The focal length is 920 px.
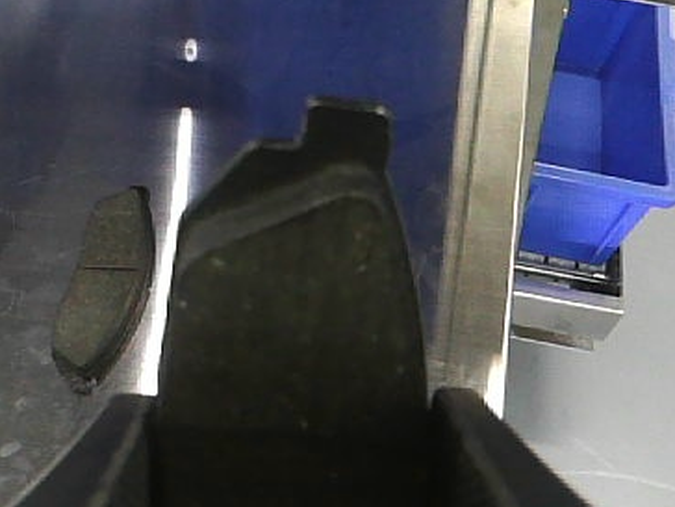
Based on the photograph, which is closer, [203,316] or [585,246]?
[203,316]

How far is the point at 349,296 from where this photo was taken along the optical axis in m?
0.109

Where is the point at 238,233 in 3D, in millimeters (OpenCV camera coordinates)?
(-12, -2, 108)

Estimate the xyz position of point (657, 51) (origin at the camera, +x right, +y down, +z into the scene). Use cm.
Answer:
(41.7, -26.5, 122.0)

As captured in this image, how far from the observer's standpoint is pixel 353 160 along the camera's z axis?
11.1cm

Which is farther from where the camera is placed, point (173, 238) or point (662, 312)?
point (662, 312)

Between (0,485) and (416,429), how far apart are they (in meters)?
0.329

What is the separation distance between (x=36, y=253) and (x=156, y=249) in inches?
2.50

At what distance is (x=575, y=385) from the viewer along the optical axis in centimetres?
134.8

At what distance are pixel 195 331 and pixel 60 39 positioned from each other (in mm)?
481

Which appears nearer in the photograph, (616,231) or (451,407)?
(451,407)

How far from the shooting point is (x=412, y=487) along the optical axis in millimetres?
117

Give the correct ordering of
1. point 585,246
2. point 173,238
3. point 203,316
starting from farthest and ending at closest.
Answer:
1. point 585,246
2. point 173,238
3. point 203,316

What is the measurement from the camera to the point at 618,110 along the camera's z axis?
1.304 metres

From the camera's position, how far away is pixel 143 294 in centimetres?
43.8

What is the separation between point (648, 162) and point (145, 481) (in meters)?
1.111

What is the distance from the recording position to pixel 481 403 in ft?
0.370

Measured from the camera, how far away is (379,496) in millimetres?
117

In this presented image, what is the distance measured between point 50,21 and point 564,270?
816 millimetres

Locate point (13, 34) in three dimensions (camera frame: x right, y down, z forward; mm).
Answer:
(-198, -134, 550)

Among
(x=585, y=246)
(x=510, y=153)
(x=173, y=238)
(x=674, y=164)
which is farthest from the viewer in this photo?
(x=585, y=246)

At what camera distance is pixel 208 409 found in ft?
0.367

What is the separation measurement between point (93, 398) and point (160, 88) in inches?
7.62
